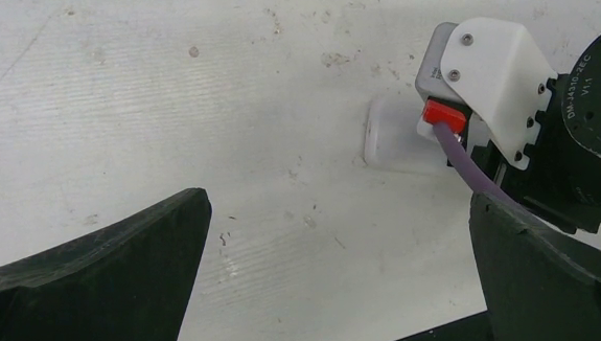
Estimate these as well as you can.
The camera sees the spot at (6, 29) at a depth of 29.1 cm.
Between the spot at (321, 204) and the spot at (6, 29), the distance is 22.9 cm.
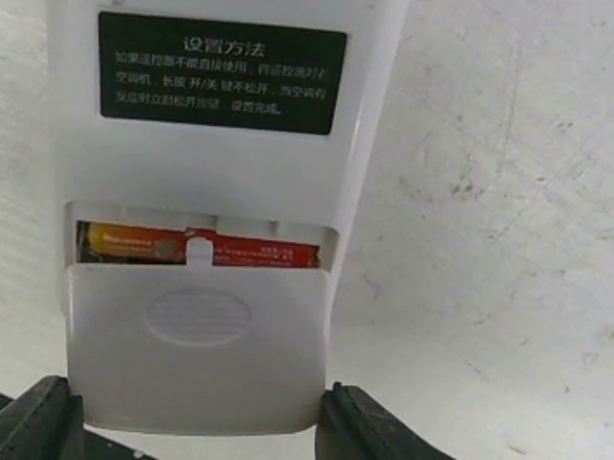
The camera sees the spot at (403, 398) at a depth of 18.6 cm.
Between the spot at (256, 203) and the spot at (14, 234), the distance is 5.7 cm.
